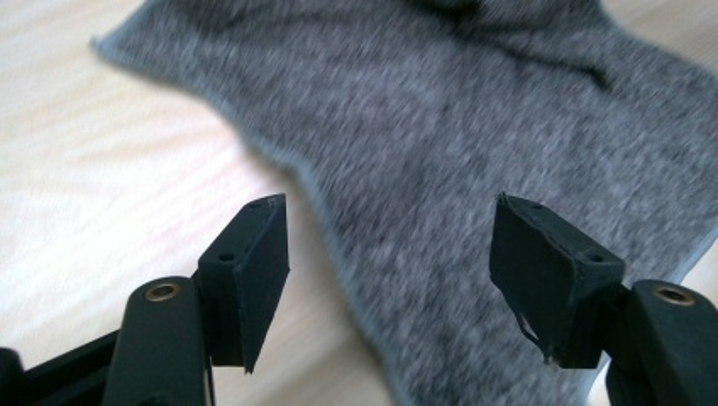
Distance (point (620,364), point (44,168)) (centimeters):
20
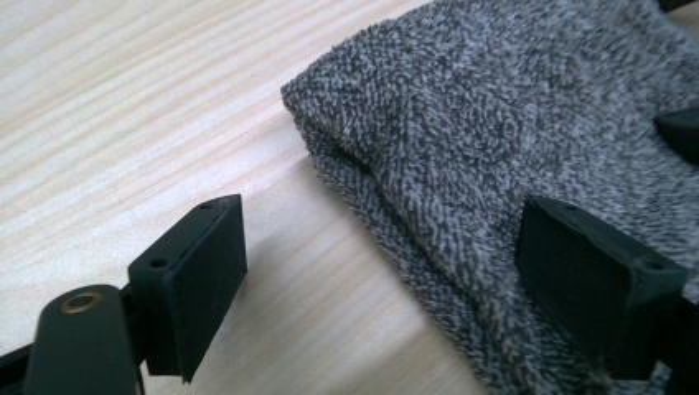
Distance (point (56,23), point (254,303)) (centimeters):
14
